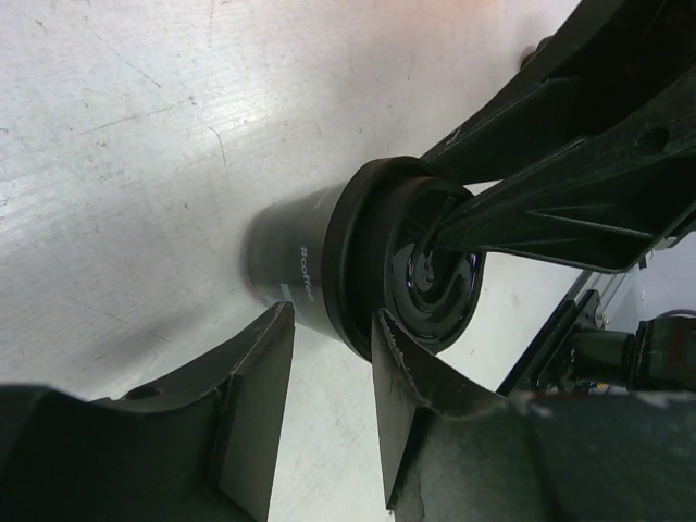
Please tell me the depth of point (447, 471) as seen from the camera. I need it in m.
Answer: About 0.051 m.
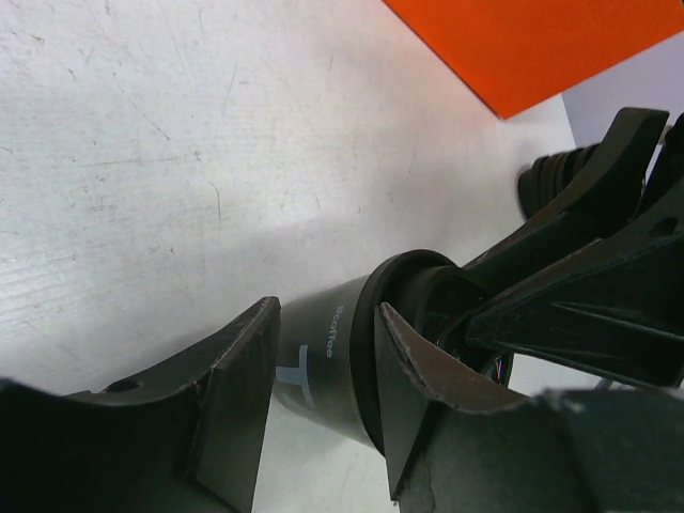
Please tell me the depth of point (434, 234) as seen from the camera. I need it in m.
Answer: About 0.344 m.
